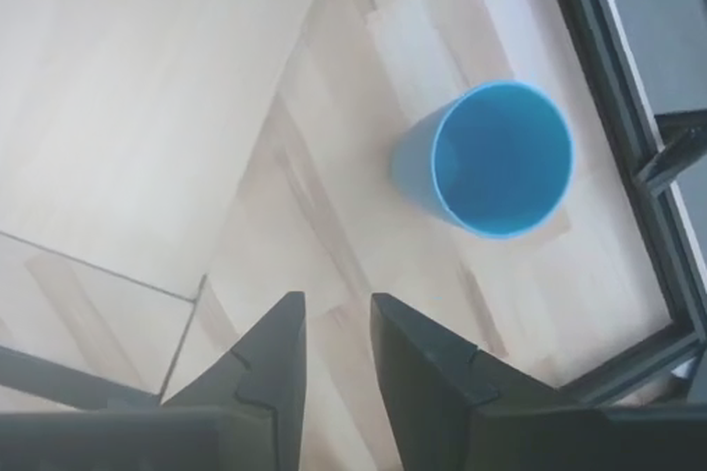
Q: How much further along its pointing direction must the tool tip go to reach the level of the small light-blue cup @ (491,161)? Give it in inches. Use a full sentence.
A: Projected onto the approach axis, the distance from the fingertips to the small light-blue cup @ (491,161) comes to 7.8 inches.
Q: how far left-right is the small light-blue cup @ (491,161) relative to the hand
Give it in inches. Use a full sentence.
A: The left/right displacement of the small light-blue cup @ (491,161) relative to the tool tip is 4.3 inches right.
